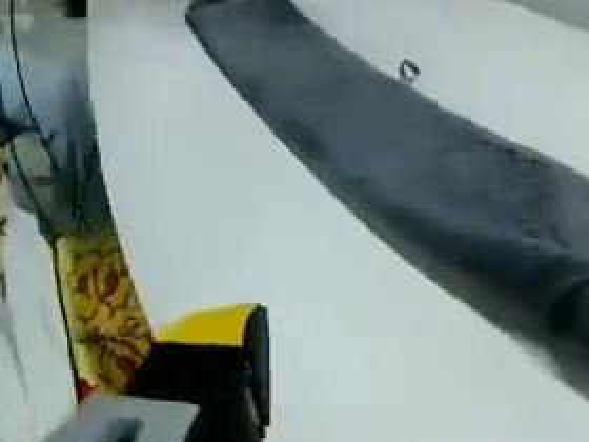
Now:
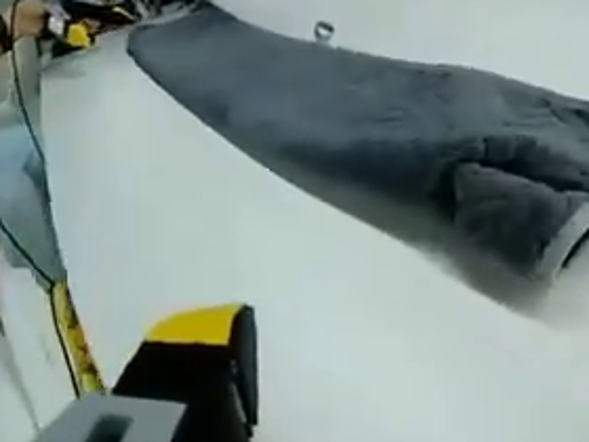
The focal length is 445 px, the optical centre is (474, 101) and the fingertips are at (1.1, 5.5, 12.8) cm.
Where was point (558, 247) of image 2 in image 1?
out of view
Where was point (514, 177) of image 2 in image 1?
out of view
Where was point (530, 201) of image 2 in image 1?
out of view
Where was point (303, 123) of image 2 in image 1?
[403, 185]
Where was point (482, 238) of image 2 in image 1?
out of view
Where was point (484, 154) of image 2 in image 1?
out of view
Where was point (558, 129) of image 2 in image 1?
out of view
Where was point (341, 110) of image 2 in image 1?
[439, 178]
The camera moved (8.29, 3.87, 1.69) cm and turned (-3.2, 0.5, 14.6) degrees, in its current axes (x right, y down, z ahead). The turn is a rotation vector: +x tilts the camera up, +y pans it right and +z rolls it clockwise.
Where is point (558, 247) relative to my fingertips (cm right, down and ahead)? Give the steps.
Same point in image 1: out of view, so can't triangulate
Depth ≈ 16.8 cm
Right of the camera ≈ 3.3 cm
Down from the camera ≈ 5.8 cm
From the fingertips = (right, down, depth) − fingertips = (3.3, 5.8, 16.8) − (1.1, 5.5, 12.8) = (2.2, 0.3, 4.0) cm
Between the fingers? no
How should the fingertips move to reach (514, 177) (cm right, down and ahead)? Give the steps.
Same point in image 1: out of view, so can't triangulate
Depth ≈ 19.3 cm
Right of the camera = (x − centre x) × depth / focal length = (514 − 474) × 19.3 / 445 = 1.7 cm
Down from the camera = (y − centre y) × depth / focal length = (177 − 101) × 19.3 / 445 = 3.3 cm
From the fingertips = (right, down, depth) − fingertips = (1.7, 3.3, 19.3) − (1.1, 5.5, 12.8) = (0.6, -2.2, 6.5) cm
Between the fingers? no
